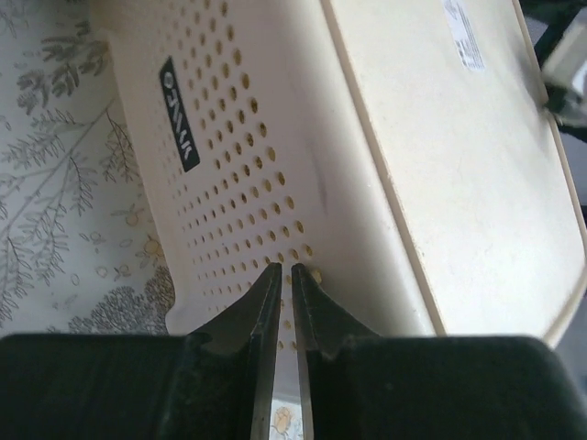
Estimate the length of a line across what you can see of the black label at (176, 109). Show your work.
Actual span ≈ 5.8 cm
Edges: (164, 65), (192, 167)
Span in the image = √((192 − 164)² + (167 − 65)²) = 106 px
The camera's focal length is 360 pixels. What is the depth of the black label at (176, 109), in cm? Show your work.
Depth = focal length × actual span / span in the image = 360 × 5.8 / 106 = 19.7 cm
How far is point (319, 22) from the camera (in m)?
0.123
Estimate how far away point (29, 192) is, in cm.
22.0
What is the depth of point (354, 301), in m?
0.130
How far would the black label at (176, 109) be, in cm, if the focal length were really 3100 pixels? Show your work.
Depth = focal length × actual span / span in the image = 3100 × 5.8 / 106 = 169.6 cm
